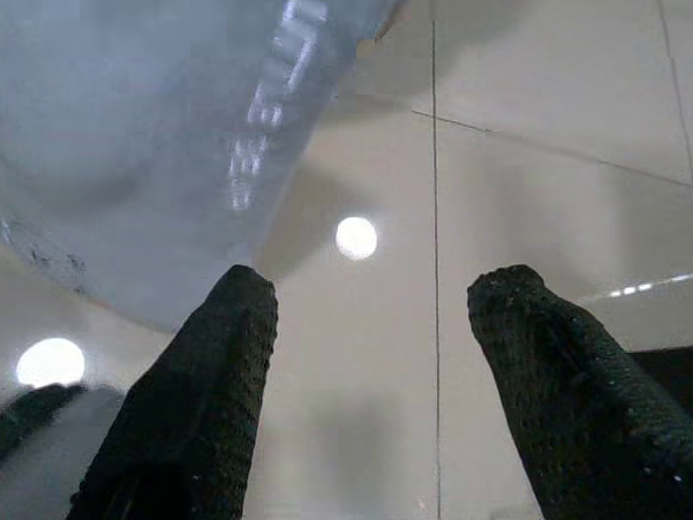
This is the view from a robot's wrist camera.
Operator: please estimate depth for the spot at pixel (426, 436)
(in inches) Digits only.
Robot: 23.6
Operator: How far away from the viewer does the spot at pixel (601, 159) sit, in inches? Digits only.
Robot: 33.4
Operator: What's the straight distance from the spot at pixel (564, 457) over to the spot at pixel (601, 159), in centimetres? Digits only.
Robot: 91.2
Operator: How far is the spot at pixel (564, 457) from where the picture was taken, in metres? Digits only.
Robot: 0.069
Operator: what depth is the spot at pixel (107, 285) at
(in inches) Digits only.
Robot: 16.3
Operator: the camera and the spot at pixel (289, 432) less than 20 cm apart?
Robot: No
